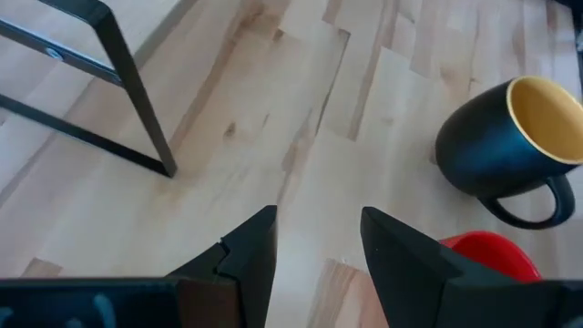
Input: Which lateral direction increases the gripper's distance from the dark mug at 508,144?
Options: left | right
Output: left
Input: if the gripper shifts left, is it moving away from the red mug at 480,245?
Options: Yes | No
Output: Yes
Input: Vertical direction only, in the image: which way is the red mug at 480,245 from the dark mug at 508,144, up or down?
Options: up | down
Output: down
